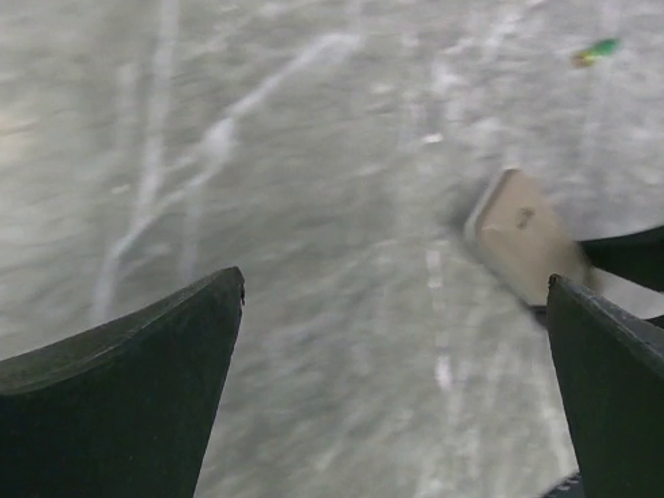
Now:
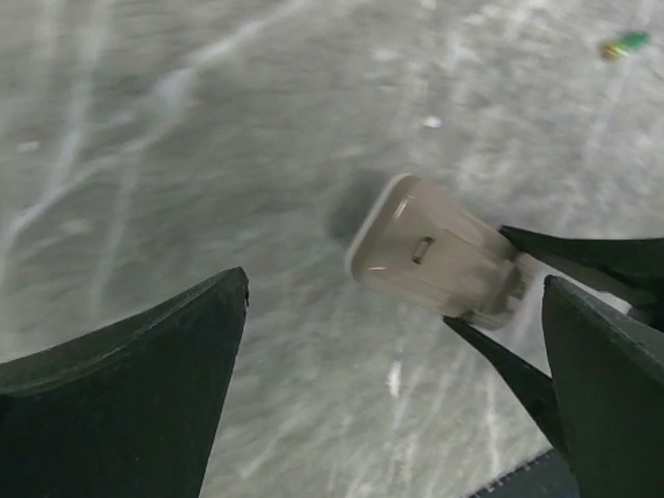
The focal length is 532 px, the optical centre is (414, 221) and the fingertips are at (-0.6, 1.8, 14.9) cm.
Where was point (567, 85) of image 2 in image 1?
[550, 94]
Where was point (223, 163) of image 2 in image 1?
[265, 188]
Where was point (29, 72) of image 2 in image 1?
[116, 134]
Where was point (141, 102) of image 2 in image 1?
[197, 147]
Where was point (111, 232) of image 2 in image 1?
[186, 251]
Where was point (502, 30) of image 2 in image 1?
[479, 55]
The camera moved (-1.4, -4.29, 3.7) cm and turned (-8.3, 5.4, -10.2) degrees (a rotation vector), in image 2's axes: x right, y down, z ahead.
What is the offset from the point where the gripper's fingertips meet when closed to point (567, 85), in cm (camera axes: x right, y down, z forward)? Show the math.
Same point in image 1: (550, 94)
Lens distortion: small
With the camera's turn undone = (550, 94) rotated by (8.3, -5.4, 10.2) degrees = (530, 36)
Disparity in y = 36 - 85 = -49 px
Pixels from centre = 36 - 221 = -185 px
Depth = (focal length * move down - pixels from centre * move ahead) / disparity = (532 * (-4.29) - (-185) * 3.7) / (-49) = (-2282.28 - (-684.5)) / (-49) = -1597.78 / (-49) = 32.6 cm
Right of the camera = (x - centre x) * depth / focal length = (567 - 414) * 32.6 / 532 = 9.4 cm
Down from the camera = (y - centre y) * depth / focal length = (85 - 221) * 32.6 / 532 = -8.3 cm
Offset = (right, down, depth) - fingertips = (9.4, -8.3, 32.6) - (-0.6, 1.8, 14.9) = (10.0, -10.1, 17.7) cm
If I closed now, would that point be between the fingertips? no
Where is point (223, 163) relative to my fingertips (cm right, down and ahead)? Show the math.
Same point in image 1: (265, 188)
Lens distortion: small
With the camera's turn undone = (265, 188) rotated by (8.3, -5.4, 10.2) degrees = (221, 75)
Disparity in y = 75 - 163 = -88 px
Pixels from centre = 75 - 221 = -146 px
Depth = (focal length * move down - pixels from centre * move ahead) / disparity = (532 * (-4.29) - (-146) * 3.7) / (-88) = (-2282.28 - (-540.2)) / (-88) = -1742.08 / (-88) = 19.8 cm
Right of the camera = (x - centre x) * depth / focal length = (223 - 414) * 19.8 / 532 = -7.1 cm
Down from the camera = (y - centre y) * depth / focal length = (163 - 221) * 19.8 / 532 = -2.2 cm
Offset = (right, down, depth) - fingertips = (-7.1, -2.2, 19.8) - (-0.6, 1.8, 14.9) = (-6.5, -4.0, 4.9) cm
If I closed now, would that point be between the fingertips? no
